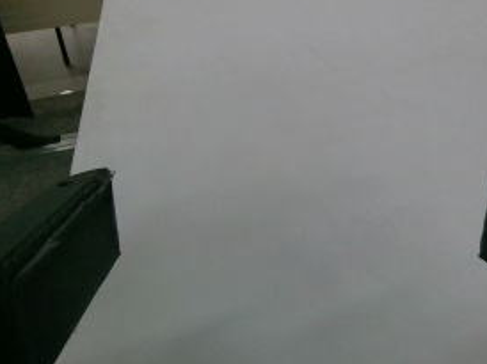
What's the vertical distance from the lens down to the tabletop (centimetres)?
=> approx. 13.0 cm
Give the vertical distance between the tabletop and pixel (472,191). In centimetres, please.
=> approx. 0.0 cm
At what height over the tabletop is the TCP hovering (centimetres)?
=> approx. 4.8 cm
